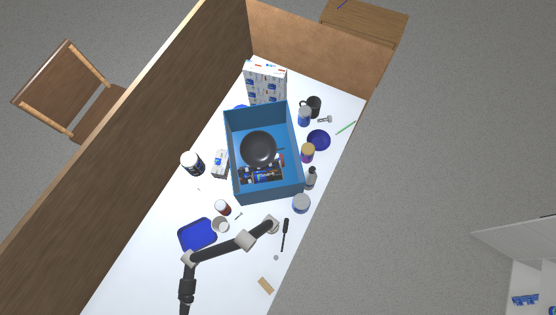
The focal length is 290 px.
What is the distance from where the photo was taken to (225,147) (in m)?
1.485

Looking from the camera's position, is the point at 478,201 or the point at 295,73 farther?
the point at 478,201

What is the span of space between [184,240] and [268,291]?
442mm

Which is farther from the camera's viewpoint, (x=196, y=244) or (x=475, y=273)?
(x=475, y=273)

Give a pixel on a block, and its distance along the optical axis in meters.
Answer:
(265, 285), 1.227 meters

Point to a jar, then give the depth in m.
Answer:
[301, 203], 1.275 m

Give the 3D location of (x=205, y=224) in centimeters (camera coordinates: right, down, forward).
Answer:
(-33.8, 31.0, 134.5)

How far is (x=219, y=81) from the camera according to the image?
146.3 cm

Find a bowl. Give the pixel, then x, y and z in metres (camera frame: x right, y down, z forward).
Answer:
(258, 148), at (-0.091, -0.041, 1.319)

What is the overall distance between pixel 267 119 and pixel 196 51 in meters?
0.467

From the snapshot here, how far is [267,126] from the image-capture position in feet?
4.990

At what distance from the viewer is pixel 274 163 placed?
1290 millimetres

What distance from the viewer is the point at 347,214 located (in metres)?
1.987

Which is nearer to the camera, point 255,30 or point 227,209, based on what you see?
point 227,209

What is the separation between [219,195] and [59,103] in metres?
1.057

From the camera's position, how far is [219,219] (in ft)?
4.275

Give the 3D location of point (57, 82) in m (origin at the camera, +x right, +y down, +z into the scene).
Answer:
(-1.173, -0.399, 1.533)

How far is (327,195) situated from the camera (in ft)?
6.682

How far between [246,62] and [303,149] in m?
0.467

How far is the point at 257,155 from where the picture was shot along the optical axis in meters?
1.317
